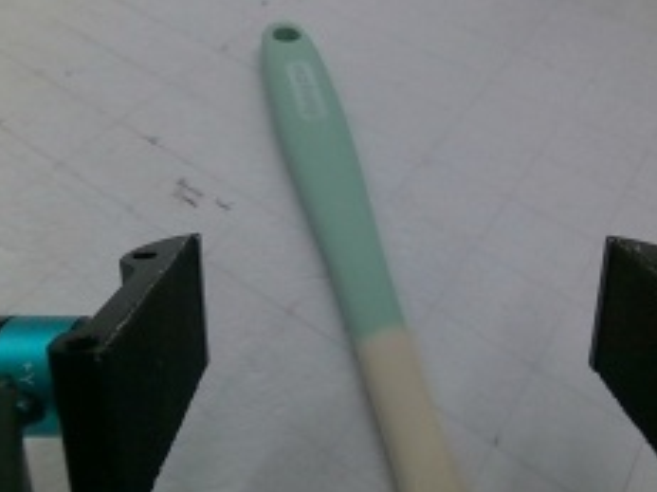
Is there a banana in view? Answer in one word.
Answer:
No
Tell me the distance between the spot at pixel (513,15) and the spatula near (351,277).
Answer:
130 mm
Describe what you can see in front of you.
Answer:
A long utensil handle, mint green at the top and cream further down, lies on a pale surface with faint lines and a few dark marks. It has a hole at its green end, and its other end runs out of view at the bottom. My black gripper fingers are at the left and right, with a teal part visible at the left edge.
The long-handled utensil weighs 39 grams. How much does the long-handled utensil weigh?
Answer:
The long-handled utensil weighs 39 grams.
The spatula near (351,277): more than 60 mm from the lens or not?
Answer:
yes
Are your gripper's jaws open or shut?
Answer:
Open
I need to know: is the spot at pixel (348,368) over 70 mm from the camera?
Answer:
yes
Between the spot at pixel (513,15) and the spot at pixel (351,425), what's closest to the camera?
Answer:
the spot at pixel (351,425)
